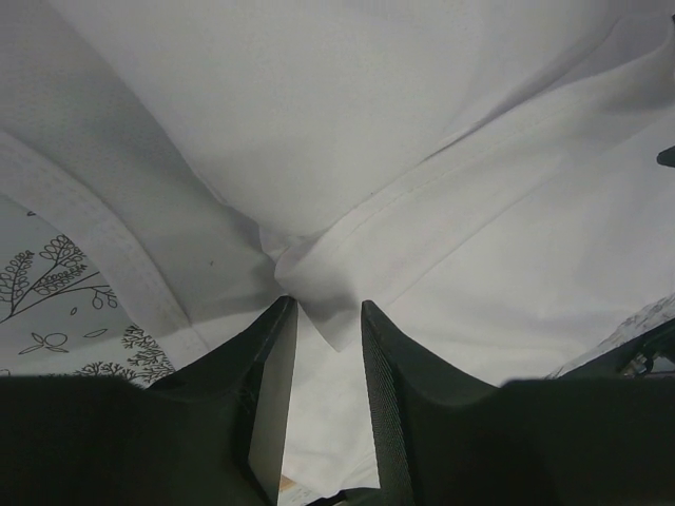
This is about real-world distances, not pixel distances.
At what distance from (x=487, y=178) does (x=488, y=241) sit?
53 mm

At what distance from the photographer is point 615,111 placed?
152 millimetres

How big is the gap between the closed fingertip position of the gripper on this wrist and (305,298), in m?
0.009

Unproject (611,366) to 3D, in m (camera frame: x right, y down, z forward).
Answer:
(0.345, 0.134, 0.500)

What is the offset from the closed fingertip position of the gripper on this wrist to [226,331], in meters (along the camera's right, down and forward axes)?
(-0.038, 0.010, 0.008)

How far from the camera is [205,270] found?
13.5 cm

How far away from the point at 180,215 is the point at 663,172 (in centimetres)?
27.7

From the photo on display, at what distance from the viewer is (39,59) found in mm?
84

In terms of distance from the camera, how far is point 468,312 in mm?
225

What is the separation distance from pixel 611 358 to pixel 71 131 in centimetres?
57.0

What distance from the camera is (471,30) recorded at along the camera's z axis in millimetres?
104

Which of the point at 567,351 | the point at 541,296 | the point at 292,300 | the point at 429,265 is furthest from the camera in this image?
the point at 567,351

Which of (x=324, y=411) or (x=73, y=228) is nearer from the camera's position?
(x=73, y=228)

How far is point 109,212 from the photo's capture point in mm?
109

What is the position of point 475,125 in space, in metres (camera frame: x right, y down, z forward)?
(0.048, -0.043, 0.135)

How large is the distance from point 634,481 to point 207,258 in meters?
0.12

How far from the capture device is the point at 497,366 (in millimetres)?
290

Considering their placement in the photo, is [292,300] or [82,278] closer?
[82,278]

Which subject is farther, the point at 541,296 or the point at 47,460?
the point at 541,296

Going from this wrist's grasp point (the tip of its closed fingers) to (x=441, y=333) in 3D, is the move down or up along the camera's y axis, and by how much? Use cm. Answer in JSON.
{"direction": "down", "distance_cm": 2.4}

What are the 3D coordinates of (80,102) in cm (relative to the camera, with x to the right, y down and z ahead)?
(-5.5, -3.4, 9.1)

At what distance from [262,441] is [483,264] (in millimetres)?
162

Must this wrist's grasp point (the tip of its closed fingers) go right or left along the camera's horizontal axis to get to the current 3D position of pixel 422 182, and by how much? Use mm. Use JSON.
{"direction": "right", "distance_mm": 33}

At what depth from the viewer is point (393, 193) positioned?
0.14 m

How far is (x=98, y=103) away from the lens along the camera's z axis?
93mm

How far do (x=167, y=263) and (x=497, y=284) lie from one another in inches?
6.84

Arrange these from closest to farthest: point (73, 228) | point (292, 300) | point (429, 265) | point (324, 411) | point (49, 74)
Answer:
point (49, 74)
point (73, 228)
point (292, 300)
point (429, 265)
point (324, 411)
